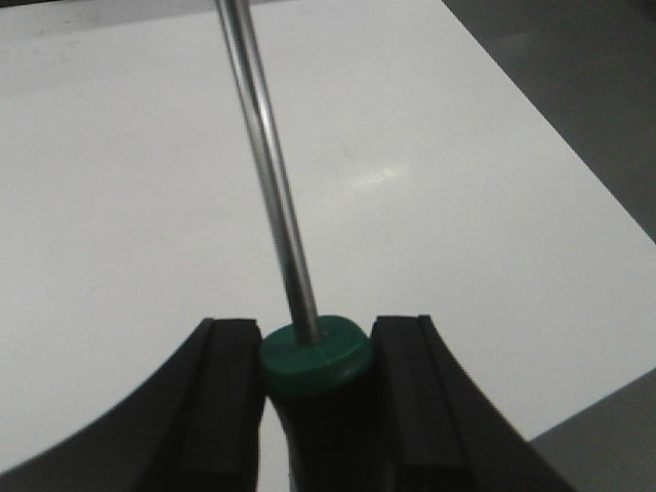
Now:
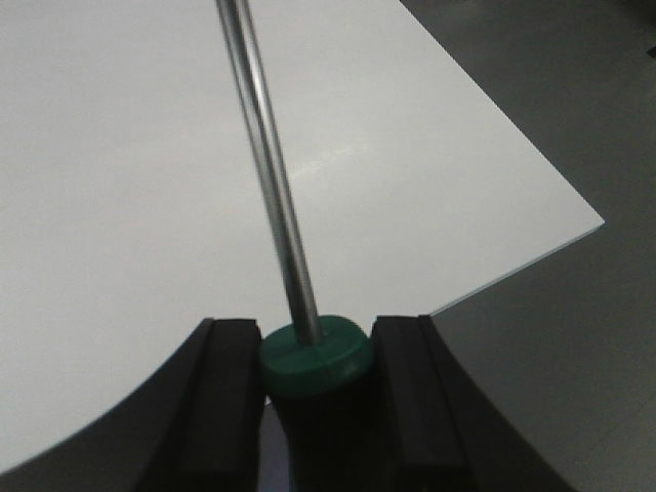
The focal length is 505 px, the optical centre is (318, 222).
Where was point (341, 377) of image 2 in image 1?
on the gripper
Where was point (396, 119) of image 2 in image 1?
[497, 193]
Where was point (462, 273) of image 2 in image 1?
[581, 381]
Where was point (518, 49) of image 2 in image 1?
[577, 84]
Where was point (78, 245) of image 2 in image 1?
[173, 330]
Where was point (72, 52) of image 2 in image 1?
[162, 107]
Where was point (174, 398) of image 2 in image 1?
on the gripper
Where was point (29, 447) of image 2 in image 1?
out of view
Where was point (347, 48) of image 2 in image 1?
[442, 109]
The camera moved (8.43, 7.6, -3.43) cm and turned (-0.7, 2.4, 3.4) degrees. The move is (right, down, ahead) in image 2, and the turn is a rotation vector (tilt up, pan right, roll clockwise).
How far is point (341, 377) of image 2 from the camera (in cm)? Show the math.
Same point in image 1: it moves with the camera, so can't triangulate
Depth: about 10.0 cm
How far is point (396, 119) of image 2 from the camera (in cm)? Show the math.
Same point in image 1: (497, 193)
Lens distortion: small
Without the rotation = (497, 193) rotated by (0.7, -2.4, -3.4) degrees = (472, 177)
Shift in x = 472 - 396 = 76 px
Pixels from centre = 472 - 318 = 154 px
Depth = (focal length * move right - pixels from centre * move ahead) / shift = (505 * 8.43 - 154 * (-3.43)) / 76 = (4257.15 - (-528.22)) / 76 = 4785.37 / 76 = 63.0 cm
